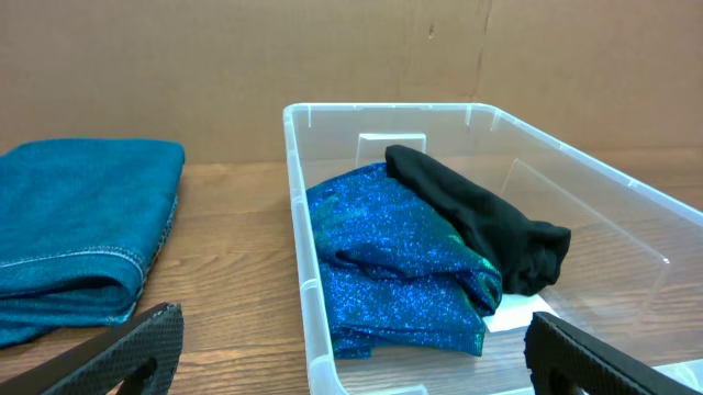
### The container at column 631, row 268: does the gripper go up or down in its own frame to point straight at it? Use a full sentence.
To aim directly at the container at column 631, row 268, the end effector must shift, in its own frame, down.

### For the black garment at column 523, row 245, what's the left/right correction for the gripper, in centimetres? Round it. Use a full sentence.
The left-right offset of the black garment at column 523, row 245 with respect to the end effector is 15 centimeters to the right.

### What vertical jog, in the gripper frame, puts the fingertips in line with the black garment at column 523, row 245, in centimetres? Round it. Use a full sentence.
The TCP, moving up or down in the gripper's own frame to center on the black garment at column 523, row 245, needs to go 10 centimeters down.

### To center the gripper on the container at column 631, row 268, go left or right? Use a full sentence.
Relative to the gripper, the container is on the right.

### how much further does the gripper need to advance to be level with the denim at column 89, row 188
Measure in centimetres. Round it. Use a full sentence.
In the gripper's forward direction, the gap from the tips to the denim at column 89, row 188 measures 28 centimeters.

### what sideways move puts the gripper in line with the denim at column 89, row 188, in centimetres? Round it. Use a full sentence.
Lining my fingers up with the denim at column 89, row 188 takes a sideways move of 29 centimeters to the left.

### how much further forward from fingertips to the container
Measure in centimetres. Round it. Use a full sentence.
Moving straight along its axis, the tool tip reaches the level of the container after 17 centimeters.

